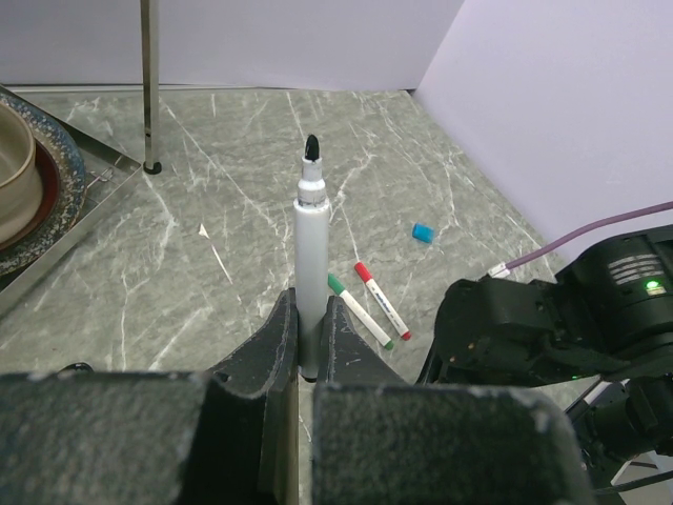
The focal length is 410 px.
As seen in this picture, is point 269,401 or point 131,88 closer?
point 269,401

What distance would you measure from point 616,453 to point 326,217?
0.599 metres

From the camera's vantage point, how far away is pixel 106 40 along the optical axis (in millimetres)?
601

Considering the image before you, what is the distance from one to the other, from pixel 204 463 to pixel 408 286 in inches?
22.29

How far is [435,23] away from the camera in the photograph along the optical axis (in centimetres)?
86.5

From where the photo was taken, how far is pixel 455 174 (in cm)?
82.0

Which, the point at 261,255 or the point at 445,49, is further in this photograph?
the point at 445,49

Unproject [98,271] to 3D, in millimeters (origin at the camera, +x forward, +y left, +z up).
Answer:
(446, 258, -18)

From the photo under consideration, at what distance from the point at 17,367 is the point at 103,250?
0.145 meters

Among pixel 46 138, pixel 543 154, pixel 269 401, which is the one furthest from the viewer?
pixel 543 154

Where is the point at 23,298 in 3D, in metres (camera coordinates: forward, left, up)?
(0.403, 0.308, -0.043)

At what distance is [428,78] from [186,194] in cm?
68.2

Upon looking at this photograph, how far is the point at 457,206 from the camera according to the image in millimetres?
752

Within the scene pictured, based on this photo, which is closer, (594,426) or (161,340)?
(161,340)

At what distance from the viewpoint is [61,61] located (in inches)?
23.37

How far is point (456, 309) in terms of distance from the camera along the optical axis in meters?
0.293

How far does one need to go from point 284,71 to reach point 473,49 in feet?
1.330

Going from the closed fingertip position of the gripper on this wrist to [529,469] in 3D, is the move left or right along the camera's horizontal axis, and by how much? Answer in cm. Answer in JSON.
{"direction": "right", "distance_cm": 2.0}

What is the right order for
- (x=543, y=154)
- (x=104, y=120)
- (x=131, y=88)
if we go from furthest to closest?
(x=543, y=154), (x=131, y=88), (x=104, y=120)

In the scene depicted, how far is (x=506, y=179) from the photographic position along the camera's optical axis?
0.876 m

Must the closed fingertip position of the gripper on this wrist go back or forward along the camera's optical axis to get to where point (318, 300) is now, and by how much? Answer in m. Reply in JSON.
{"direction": "back", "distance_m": 0.030}

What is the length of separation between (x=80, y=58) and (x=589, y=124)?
83.9 centimetres

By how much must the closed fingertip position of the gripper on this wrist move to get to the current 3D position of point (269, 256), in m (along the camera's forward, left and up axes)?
(0.389, 0.079, 0.016)

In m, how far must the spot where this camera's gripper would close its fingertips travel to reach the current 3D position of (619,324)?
0.210

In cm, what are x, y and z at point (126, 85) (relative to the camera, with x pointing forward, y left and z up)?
(66.5, 34.0, 27.6)

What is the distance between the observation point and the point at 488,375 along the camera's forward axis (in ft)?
1.123

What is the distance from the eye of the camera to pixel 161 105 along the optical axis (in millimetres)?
643
